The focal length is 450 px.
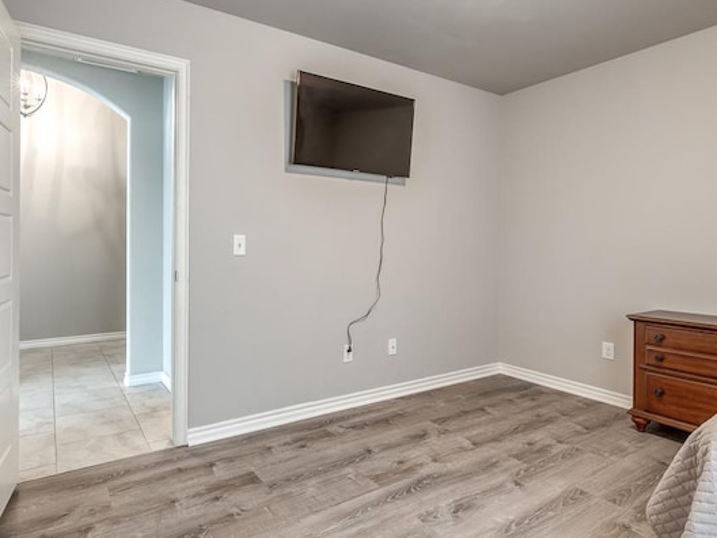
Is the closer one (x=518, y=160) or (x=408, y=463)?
(x=408, y=463)

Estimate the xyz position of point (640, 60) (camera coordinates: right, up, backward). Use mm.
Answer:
(1835, 1362, -2923)

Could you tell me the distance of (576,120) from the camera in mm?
3288

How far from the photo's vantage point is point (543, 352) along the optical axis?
3.58m

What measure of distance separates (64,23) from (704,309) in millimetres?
3776

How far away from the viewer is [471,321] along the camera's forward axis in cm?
373

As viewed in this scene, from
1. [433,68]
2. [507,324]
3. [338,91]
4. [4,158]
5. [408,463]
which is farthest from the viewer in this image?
[507,324]

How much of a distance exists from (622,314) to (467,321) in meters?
1.09

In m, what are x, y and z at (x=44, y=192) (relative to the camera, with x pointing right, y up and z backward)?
(-3.27, 0.80, -4.52)

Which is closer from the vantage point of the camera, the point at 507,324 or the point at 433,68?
the point at 433,68

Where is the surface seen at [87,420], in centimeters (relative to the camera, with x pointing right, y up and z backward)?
(-169, -94, -276)

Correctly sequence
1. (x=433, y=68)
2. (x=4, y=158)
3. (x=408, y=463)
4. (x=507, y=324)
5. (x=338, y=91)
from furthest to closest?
(x=507, y=324) > (x=433, y=68) > (x=338, y=91) > (x=408, y=463) > (x=4, y=158)

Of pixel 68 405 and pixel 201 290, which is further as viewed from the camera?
pixel 68 405

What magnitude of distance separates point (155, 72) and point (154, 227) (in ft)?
5.18

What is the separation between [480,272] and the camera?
12.4 feet

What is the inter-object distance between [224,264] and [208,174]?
0.50m

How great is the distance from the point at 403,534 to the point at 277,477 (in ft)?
2.22

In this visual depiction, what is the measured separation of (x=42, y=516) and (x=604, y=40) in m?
3.80

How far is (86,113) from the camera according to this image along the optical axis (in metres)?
4.62

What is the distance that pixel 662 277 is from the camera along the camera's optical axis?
2903 mm

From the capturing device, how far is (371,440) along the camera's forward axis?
252 cm

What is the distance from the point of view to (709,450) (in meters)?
1.09

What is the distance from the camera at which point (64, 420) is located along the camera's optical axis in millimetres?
2753
